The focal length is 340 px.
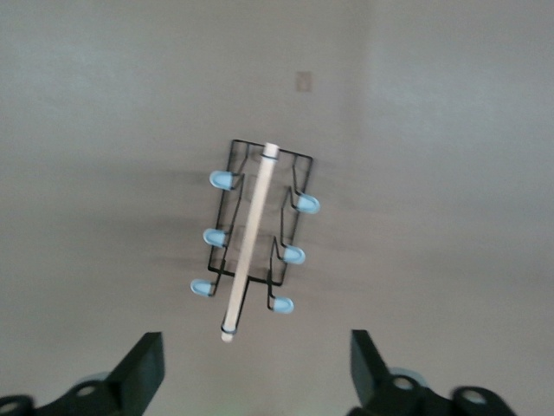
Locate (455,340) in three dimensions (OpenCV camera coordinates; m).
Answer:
(0.321, 0.234, 0.606)

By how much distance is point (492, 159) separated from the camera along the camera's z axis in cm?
53.3

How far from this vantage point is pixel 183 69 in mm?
513

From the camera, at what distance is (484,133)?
1.719 ft

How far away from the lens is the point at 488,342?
606 millimetres

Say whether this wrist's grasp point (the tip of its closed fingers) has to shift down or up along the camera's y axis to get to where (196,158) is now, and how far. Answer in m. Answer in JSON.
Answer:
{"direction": "up", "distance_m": 0.149}

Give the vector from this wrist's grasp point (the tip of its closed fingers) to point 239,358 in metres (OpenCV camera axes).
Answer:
(-0.065, 0.212, 0.461)

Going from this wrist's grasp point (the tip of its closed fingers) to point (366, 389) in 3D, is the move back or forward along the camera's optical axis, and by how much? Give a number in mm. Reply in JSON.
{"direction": "back", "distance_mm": 40}

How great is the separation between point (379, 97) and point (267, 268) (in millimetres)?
333

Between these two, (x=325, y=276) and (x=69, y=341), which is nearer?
(x=325, y=276)

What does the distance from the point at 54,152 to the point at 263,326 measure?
1.517 feet

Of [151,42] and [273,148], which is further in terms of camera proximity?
[151,42]

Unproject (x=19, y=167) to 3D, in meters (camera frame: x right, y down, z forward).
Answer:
(-0.432, -0.073, 0.552)

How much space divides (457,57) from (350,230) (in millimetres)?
310

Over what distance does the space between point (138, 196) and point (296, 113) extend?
295mm

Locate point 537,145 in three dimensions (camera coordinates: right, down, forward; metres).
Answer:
(0.407, -0.105, 0.526)

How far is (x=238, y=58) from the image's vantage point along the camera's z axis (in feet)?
1.664

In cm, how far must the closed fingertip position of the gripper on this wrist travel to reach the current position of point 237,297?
26.6

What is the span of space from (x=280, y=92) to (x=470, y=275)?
445 mm

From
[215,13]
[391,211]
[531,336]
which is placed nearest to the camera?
[215,13]

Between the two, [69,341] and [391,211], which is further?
[69,341]

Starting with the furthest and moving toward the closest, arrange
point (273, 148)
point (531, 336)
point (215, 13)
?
point (531, 336) > point (215, 13) > point (273, 148)

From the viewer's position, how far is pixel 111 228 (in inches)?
22.58

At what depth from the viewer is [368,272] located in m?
0.581

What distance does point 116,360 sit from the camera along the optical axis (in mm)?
632

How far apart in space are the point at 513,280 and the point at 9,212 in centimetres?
87.7

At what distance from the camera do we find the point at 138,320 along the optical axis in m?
0.612
